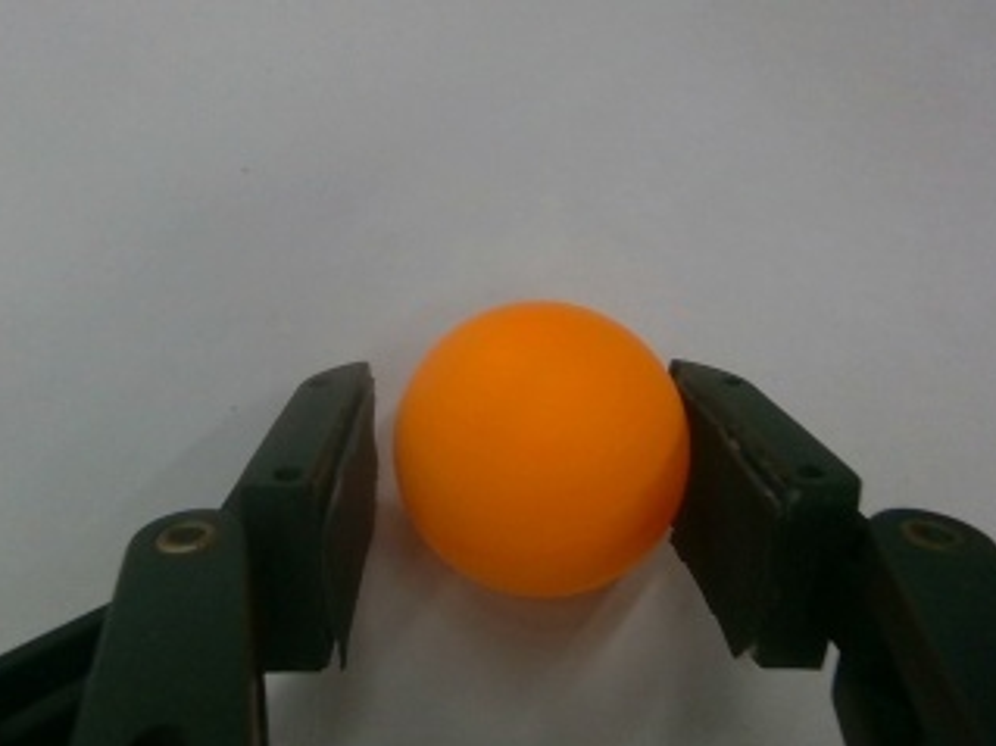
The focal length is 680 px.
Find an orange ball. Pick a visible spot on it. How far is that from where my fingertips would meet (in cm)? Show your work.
Where the fingertips would meet: at (510, 419), depth ≈ 11.4 cm
Orange ball: at (541, 454), depth ≈ 6.7 cm
Ahead = object depth - fingertip depth = 6.7 - 11.4 = -4.7 cm
Right of the fingertips ≈ -0.1 cm
Down from the fingertips ≈ 0.0 cm
Straight-line distance = sqrt(ahead^2 + right^2 + down^2) = sqrt((-4.7)^2 + (-0.1)^2 + 0.0^2) = 4.7 cm
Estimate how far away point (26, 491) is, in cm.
10.6
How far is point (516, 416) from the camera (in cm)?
6.8
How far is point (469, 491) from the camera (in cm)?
6.9
